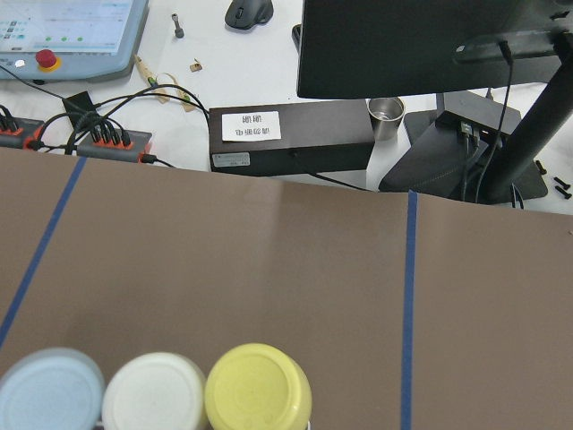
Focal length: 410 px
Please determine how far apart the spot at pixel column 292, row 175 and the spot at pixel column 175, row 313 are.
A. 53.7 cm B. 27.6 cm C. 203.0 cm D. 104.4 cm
B
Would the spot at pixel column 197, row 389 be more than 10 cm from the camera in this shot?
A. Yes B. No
A
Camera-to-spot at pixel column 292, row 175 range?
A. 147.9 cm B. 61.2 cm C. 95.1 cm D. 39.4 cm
B
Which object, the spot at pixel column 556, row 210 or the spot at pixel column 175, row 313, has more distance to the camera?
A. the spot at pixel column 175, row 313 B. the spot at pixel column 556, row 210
B
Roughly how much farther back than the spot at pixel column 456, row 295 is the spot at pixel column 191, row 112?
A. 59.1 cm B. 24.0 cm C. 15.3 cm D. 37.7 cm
B
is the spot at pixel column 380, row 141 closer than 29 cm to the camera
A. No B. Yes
A
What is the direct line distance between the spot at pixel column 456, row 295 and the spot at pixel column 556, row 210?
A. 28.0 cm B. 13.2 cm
A
